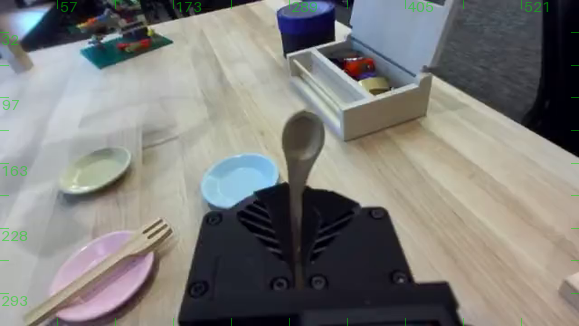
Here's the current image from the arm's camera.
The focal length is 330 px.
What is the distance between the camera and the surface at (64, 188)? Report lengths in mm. 354
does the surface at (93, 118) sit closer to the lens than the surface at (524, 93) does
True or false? true
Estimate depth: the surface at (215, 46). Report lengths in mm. 674
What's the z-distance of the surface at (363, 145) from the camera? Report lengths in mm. 366
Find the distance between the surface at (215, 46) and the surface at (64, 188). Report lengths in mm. 422
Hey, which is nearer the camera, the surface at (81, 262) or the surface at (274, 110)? surface at (81, 262)
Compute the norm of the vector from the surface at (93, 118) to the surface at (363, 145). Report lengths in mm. 402
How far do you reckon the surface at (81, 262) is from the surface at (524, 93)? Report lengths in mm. 2315
